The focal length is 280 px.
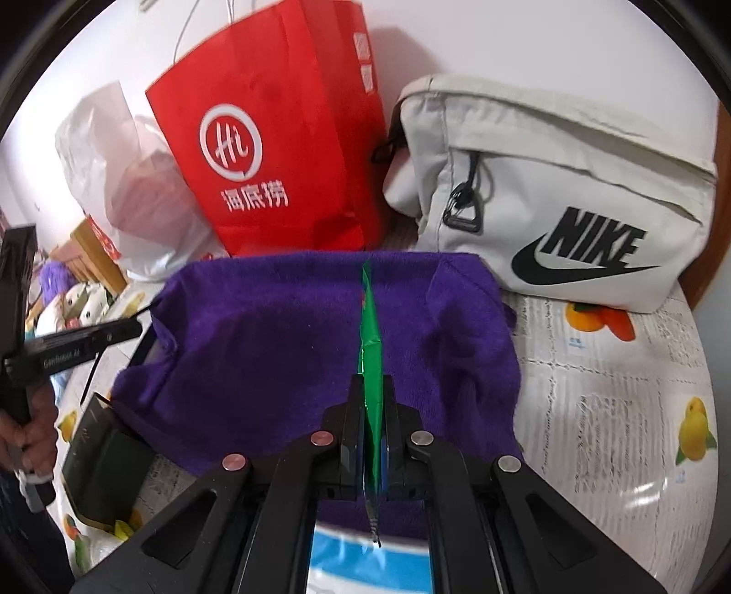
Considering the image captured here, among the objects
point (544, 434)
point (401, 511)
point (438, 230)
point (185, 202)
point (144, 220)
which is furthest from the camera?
point (185, 202)

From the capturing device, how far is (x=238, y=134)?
0.20 meters

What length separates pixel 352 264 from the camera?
0.25m

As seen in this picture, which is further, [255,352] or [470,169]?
[255,352]

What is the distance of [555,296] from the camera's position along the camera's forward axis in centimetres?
21.4

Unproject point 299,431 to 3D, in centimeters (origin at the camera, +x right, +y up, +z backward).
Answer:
(-5.2, -8.7, -18.6)

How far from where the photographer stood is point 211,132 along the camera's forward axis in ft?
0.67

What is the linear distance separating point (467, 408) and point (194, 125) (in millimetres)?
347

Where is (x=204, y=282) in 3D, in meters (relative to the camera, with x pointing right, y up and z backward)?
(-0.203, 0.035, -0.300)

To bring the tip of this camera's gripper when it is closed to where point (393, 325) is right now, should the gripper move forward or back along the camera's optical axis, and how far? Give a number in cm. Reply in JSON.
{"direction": "forward", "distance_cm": 10.2}

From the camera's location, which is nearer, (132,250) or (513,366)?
(513,366)

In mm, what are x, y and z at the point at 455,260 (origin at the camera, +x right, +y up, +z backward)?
(66, 39, -210)

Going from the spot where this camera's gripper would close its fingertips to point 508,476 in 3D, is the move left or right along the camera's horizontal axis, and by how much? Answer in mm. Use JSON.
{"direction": "right", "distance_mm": 34}

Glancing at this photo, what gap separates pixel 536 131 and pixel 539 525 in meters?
0.22

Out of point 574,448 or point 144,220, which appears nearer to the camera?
point 574,448

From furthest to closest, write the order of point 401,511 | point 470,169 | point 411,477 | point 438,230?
1. point 438,230
2. point 470,169
3. point 401,511
4. point 411,477

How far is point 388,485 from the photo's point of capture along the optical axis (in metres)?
0.06

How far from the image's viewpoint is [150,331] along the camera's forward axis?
25.0 centimetres

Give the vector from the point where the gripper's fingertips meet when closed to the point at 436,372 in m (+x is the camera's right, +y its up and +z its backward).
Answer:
(0.043, -0.006, -0.058)

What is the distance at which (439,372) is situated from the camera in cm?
18.0

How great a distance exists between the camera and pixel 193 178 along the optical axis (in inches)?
10.38

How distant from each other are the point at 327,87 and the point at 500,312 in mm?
213

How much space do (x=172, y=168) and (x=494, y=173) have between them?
0.43m

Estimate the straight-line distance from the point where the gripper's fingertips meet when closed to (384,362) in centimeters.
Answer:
8.3

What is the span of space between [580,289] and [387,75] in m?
0.29

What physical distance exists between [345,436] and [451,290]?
153mm

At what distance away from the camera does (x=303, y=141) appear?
199 mm
